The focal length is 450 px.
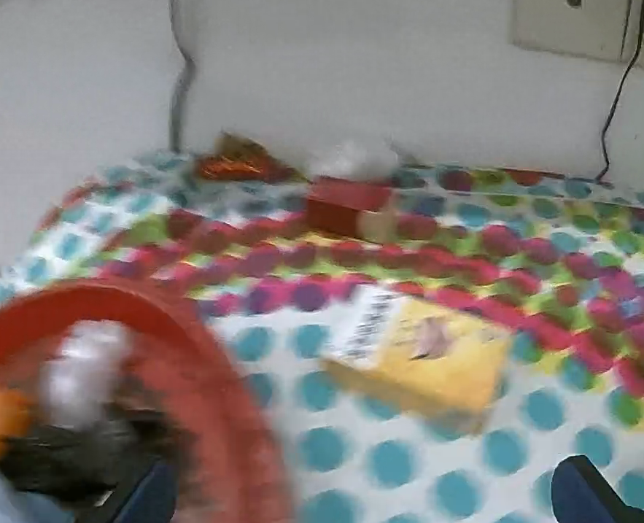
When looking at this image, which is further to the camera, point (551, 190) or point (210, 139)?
point (210, 139)

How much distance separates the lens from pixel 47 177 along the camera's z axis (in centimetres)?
47.0

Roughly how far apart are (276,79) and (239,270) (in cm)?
16.2

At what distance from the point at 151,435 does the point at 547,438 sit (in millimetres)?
199

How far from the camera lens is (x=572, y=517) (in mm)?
82

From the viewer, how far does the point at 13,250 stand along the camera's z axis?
1.934 feet

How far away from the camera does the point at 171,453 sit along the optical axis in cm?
21.1

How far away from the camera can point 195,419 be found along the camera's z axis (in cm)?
23.1

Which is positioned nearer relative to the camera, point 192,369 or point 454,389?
point 454,389

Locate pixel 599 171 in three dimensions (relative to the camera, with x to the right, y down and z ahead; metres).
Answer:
(0.237, -0.088, 0.332)

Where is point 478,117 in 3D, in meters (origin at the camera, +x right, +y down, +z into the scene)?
(0.122, -0.120, 0.333)

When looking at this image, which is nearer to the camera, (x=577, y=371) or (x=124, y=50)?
(x=577, y=371)

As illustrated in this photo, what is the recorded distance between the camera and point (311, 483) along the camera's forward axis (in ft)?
0.648

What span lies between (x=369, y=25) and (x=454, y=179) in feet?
0.465

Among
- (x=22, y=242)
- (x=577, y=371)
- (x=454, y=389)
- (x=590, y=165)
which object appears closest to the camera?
(x=454, y=389)

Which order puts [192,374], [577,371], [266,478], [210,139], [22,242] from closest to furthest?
[266,478] < [577,371] < [192,374] < [210,139] < [22,242]

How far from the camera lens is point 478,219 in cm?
31.8

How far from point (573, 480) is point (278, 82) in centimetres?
34.6

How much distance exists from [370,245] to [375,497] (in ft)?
0.571

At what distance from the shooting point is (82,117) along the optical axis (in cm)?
40.4

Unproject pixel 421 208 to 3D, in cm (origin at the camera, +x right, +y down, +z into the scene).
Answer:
(7.4, -4.1, 33.4)

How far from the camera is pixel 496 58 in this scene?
11.64 inches

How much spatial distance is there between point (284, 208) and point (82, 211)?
18.4 centimetres
